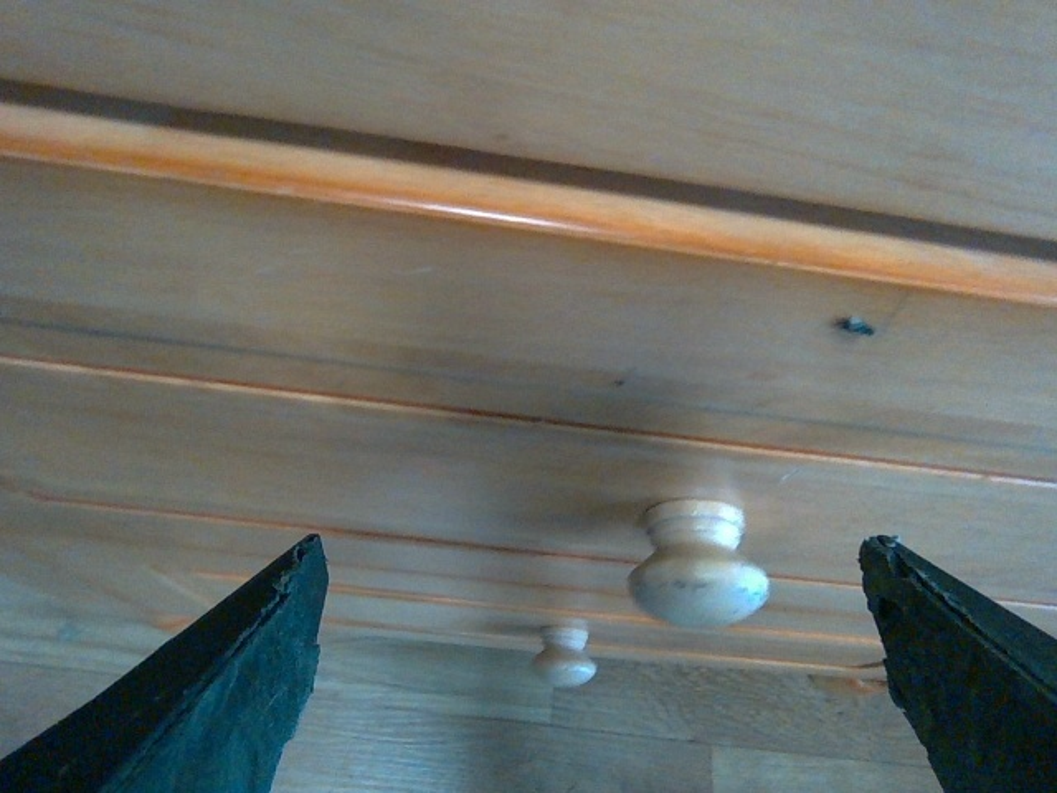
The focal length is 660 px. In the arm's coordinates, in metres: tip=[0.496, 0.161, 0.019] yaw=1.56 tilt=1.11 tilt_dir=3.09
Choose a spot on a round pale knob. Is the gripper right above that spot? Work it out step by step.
Round pale knob: at (697, 564)
Where the gripper would land: (490, 764)
Gap right in the image ≈ 0.021 m
Gap up in the image ≈ 0.003 m
Image right, in the arm's axes = (cos(yaw), sin(yaw)) = (cos(1.56), sin(1.56)) = (0.011, 1.000)
Image up, in the arm's axes = (-sin(yaw), cos(yaw)) = (-1.000, 0.011)
Move = gap right · image right + gap up · image up = 0.021 · (0.011, 1.000) + 0.003 · (-1.000, 0.011) = (-0.003, 0.021) m
Target = tip + move = (0.496, 0.161) + (-0.003, 0.021) = (0.493, 0.182) m
Distance to move = √((-0.003)² + 0.021²) = 0.021 m
Lined up (within 0.02 m)? 0.021 ≥ 0.02, so no
